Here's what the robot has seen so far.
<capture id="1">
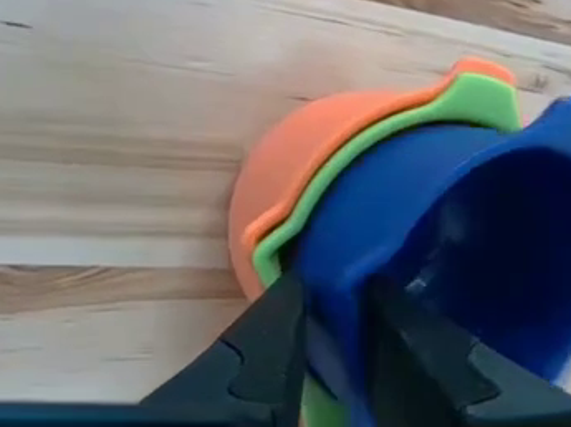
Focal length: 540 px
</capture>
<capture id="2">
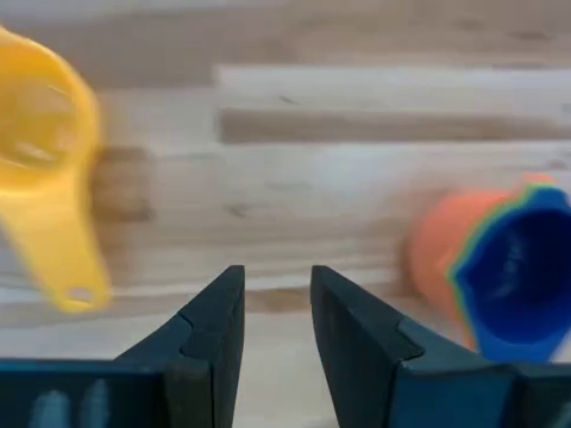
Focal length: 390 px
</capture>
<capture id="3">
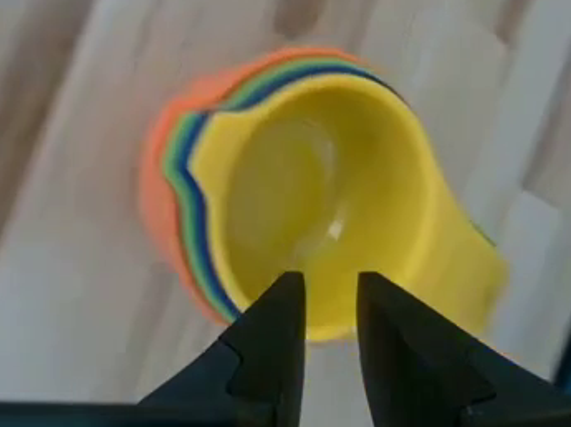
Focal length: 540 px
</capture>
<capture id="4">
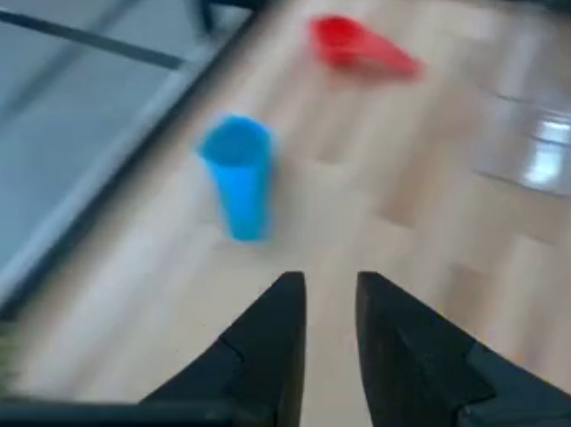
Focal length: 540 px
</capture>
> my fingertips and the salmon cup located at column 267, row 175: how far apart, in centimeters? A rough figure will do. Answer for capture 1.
About 5 centimeters.
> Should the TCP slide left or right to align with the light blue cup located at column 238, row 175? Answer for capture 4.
From what I can see, left.
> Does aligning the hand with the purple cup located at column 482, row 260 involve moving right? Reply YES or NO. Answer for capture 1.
YES
